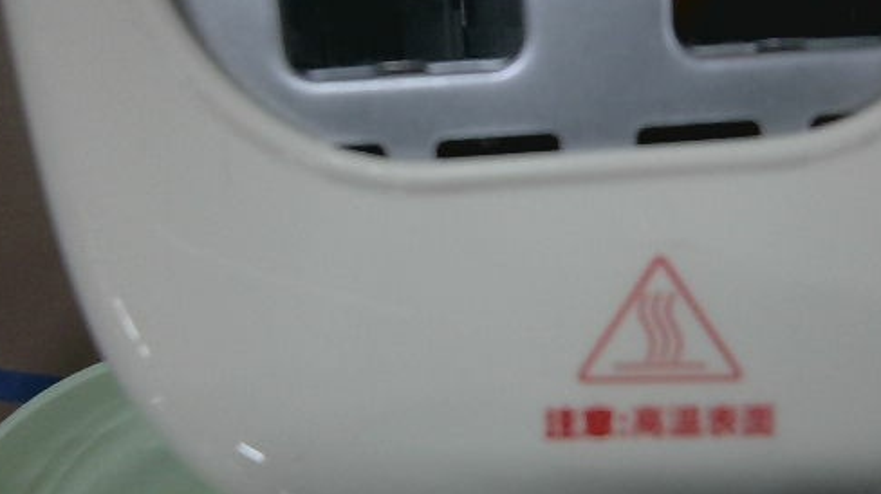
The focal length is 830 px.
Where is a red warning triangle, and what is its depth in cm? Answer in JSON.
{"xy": [658, 318], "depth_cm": 9.0}
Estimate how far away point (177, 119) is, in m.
0.087
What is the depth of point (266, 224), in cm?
8.9
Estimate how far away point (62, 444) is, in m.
0.240
